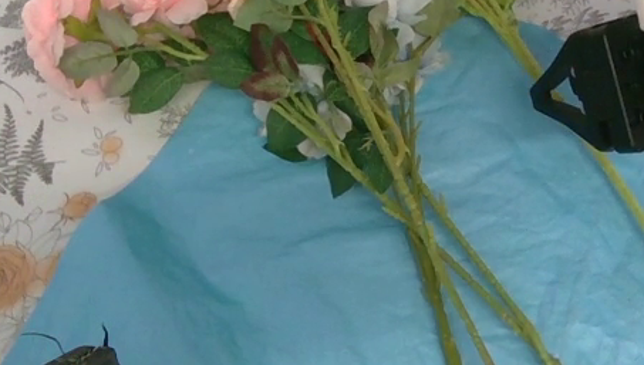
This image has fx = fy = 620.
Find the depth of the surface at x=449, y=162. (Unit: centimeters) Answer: The depth is 39.3cm.
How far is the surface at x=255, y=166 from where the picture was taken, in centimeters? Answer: Somewhere near 39.4cm.
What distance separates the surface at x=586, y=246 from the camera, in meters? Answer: About 0.361m from the camera.
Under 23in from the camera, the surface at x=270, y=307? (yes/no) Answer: yes
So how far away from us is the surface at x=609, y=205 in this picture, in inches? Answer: The surface at x=609, y=205 sits about 14.8in away.
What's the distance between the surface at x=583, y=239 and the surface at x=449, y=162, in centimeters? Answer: That's roughly 9.6cm.
